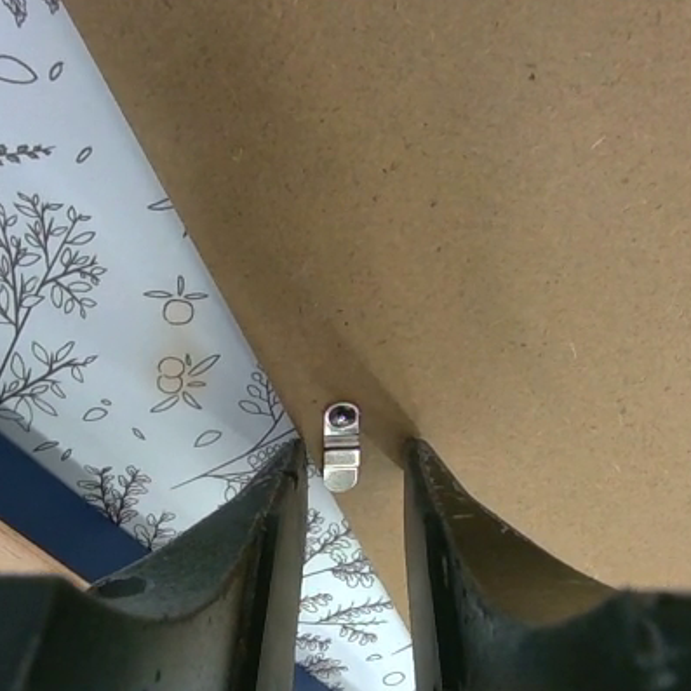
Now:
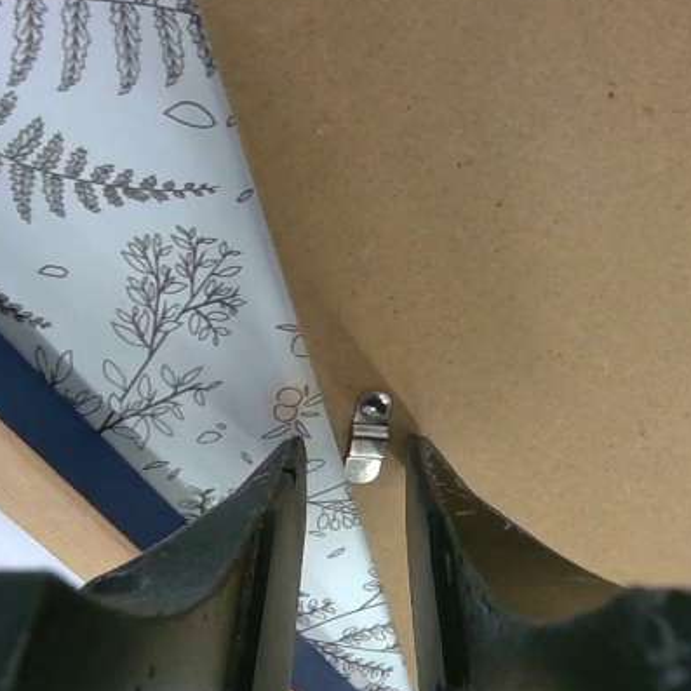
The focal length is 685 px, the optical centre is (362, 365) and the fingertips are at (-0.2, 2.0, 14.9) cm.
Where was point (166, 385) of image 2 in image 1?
[39, 363]
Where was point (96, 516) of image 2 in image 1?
out of view
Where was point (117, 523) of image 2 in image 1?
out of view
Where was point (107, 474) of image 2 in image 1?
out of view
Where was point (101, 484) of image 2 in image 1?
out of view
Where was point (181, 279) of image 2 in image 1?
[34, 250]
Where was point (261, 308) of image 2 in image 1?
[125, 276]
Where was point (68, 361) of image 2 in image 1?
out of view
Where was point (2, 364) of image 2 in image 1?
out of view
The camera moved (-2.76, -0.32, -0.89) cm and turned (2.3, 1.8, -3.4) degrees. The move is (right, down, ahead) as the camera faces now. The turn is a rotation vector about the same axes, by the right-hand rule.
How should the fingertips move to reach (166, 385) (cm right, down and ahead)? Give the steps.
In image 1: (39, 363)
Lens distortion: small
Corrected for the turn = (39, 363) rotated by (-2.3, -1.8, 3.4) degrees = (12, 371)
Shift in x = 12 - 166 = -154 px
Pixels from centre = 12 - 362 = -350 px
Depth = (focal length × move right - pixels from centre × move ahead) / shift = (685 × (-2.76) - (-350) × (-0.89)) / (-154) = (-1890.6 - 311.5) / (-154) = -2202.1 / (-154) = 14.3 cm
Right of the camera = (x - centre x) × depth / focal length = (166 - 362) × 14.3 / 685 = -4.1 cm
Down from the camera = (y - centre y) × depth / focal length = (385 - 365) × 14.3 / 685 = 0.4 cm
Offset = (right, down, depth) - fingertips = (-4.1, 0.4, 14.3) - (-0.2, 2.0, 14.9) = (-3.9, -1.6, -0.6) cm
Between the fingers? maybe
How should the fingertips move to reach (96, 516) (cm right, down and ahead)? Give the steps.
In image 1: out of view, so can't triangulate
Depth ≈ 13.2 cm
Right of the camera = (x - centre x) × depth / focal length = (96 - 362) × 13.2 / 685 = -5.1 cm
Down from the camera = (y - centre y) × depth / focal length = (516 - 365) × 13.2 / 685 = 2.9 cm
Offset = (right, down, depth) - fingertips = (-5.1, 2.9, 13.2) - (-0.2, 2.0, 14.9) = (-4.9, 0.9, -1.7) cm
Between the fingers? maybe
